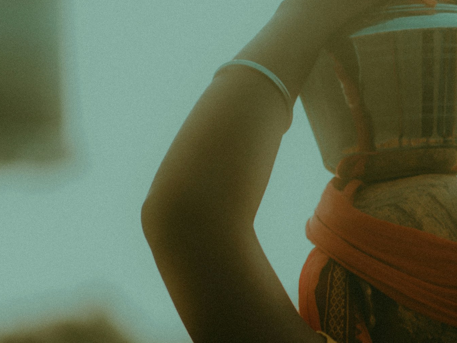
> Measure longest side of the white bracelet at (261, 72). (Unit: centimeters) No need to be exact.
6 cm
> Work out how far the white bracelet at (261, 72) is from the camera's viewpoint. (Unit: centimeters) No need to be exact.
140 cm
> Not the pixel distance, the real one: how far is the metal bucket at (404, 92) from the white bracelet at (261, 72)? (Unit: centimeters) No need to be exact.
16 cm
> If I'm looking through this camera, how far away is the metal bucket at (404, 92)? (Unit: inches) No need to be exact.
59 in
